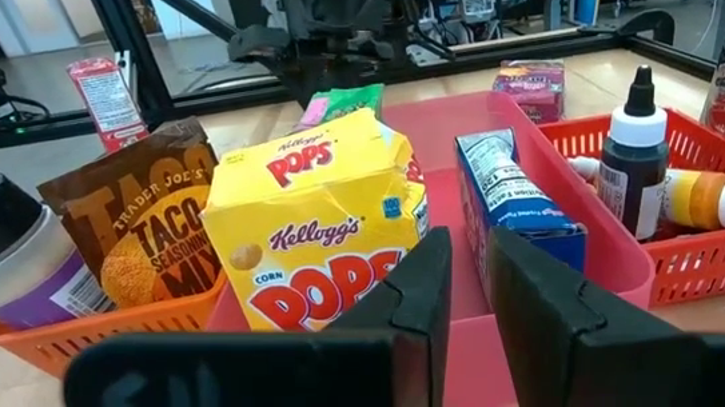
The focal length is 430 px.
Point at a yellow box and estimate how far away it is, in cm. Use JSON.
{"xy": [318, 215], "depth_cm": 13.6}
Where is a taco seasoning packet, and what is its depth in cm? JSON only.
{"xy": [127, 200], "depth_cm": 18.6}
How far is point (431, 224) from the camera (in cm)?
32.9
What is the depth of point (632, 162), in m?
0.227
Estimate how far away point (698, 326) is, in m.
0.223
